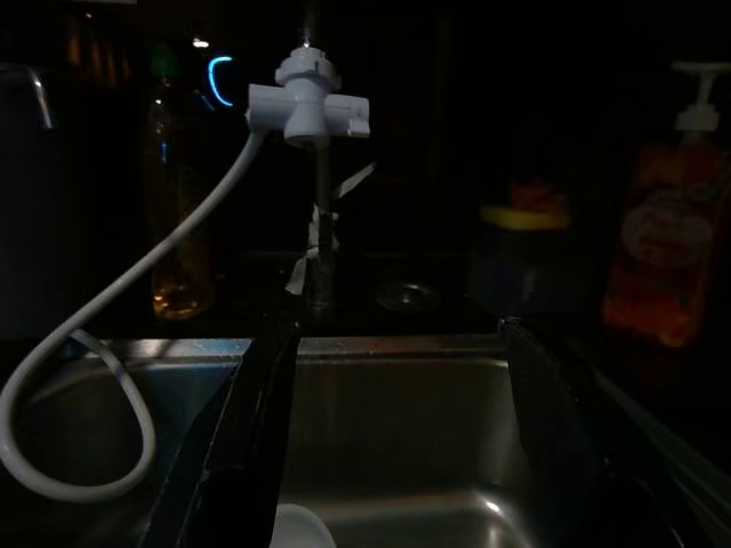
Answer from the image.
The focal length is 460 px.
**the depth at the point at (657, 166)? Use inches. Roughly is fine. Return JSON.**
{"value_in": 18}

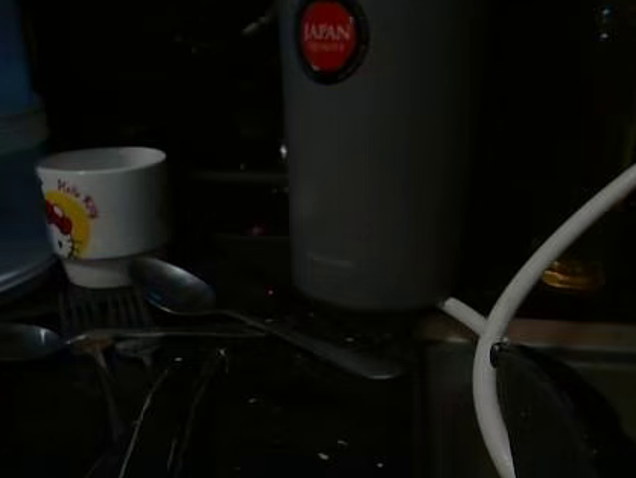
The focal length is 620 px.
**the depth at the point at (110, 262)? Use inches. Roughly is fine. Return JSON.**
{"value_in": 16}

